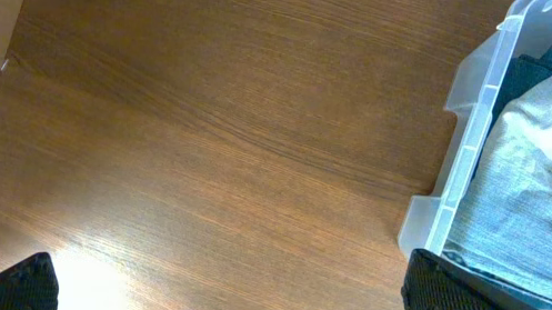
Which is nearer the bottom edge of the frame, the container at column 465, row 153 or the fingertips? The fingertips
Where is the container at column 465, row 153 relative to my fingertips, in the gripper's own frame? 192 millimetres to the right, then 67 millimetres down, then 194 millimetres forward
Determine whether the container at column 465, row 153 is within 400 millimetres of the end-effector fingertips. Yes
